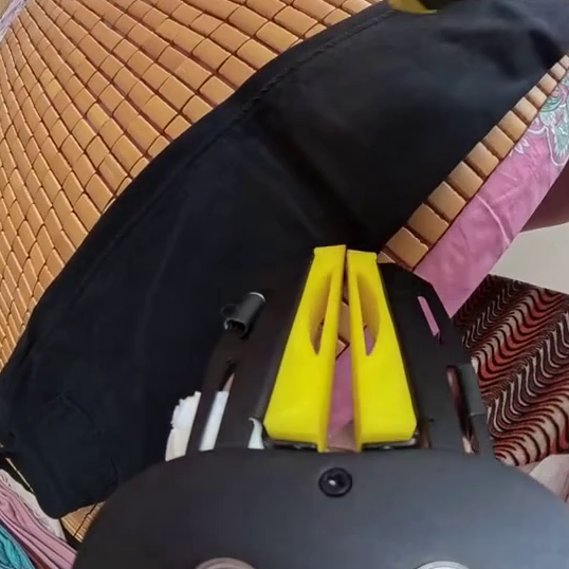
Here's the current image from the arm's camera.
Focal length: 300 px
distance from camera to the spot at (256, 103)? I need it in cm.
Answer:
21.2 cm.
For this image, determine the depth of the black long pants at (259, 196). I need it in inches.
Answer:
8.6 in.
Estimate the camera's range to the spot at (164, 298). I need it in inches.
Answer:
9.5 in.
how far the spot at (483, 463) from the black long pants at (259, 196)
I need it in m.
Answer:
0.210 m.
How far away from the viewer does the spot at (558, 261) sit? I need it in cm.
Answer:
64.4 cm.
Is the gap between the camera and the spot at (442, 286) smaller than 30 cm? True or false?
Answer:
True.
